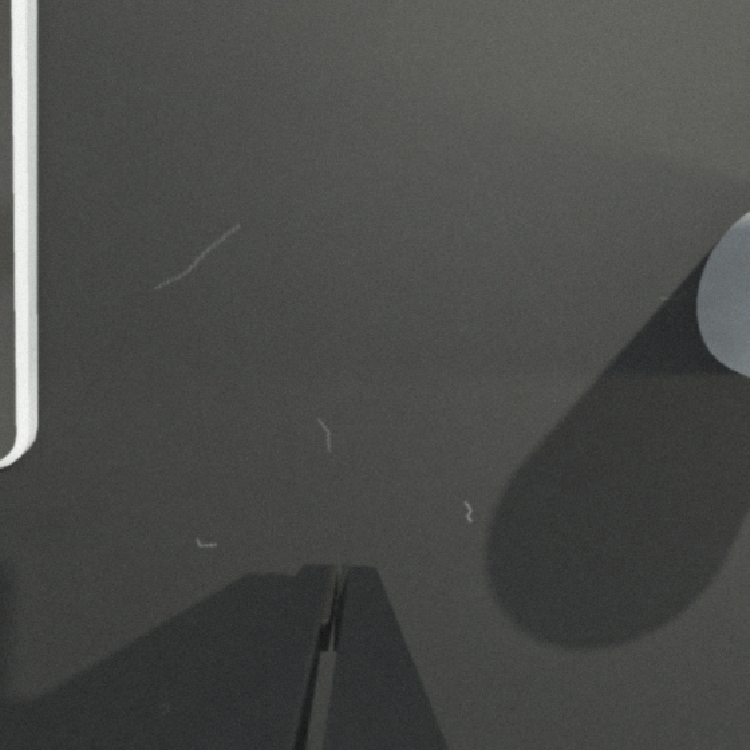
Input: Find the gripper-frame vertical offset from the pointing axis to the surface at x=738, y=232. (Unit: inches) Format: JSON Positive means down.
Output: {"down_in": -3.4}
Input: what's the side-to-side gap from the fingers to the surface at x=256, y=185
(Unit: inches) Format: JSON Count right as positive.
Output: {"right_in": -0.9}
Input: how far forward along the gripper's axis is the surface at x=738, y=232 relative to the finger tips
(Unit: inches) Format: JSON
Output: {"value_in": 1.6}
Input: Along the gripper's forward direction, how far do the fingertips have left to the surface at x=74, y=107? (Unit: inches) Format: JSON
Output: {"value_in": 0.5}
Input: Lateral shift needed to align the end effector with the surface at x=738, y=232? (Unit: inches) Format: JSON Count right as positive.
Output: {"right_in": 4.4}
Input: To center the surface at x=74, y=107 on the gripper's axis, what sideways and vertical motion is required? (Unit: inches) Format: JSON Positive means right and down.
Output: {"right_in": -2.4, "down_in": -4.4}
